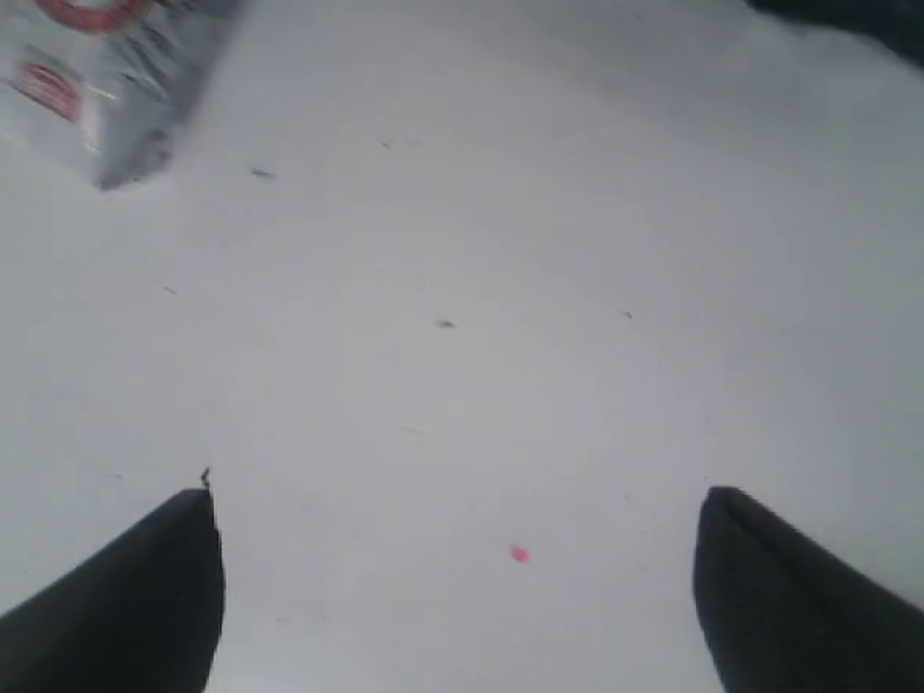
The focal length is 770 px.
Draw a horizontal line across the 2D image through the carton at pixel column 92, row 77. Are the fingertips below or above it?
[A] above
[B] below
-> [B] below
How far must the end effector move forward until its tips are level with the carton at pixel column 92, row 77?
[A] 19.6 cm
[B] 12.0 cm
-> [B] 12.0 cm
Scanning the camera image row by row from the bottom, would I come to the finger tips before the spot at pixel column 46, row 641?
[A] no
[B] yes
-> [A] no
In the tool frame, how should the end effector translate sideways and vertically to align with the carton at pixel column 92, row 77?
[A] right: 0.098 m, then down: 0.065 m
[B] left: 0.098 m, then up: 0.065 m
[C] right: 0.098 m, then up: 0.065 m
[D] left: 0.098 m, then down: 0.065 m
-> [B] left: 0.098 m, then up: 0.065 m
